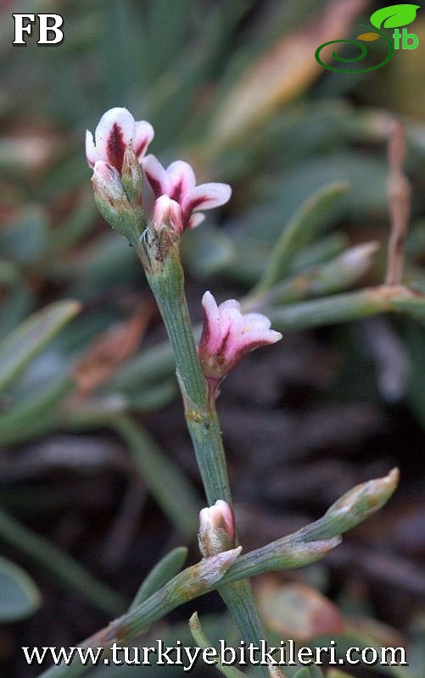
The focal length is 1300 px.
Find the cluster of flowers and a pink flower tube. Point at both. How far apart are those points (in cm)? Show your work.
Cluster of flowers: at (180, 217), depth: about 6.2 cm
Pink flower tube: at (230, 336), depth: about 6.4 cm
Offset in the image plane: about 0.6 cm
Depth offset = 6.4 - 6.2 = 0.2 cm
Total distance = sqrt(offset in the image plane^2 + depth offset^2) = sqrt(0.6^2 + 0.2^2) = 0.6 cm
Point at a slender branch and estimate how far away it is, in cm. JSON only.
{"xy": [397, 203], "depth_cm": 8.8}
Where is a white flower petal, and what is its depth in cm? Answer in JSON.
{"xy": [114, 134], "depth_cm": 6.3}
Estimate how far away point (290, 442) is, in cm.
10.8
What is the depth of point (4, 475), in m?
0.108
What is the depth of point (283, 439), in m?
0.108
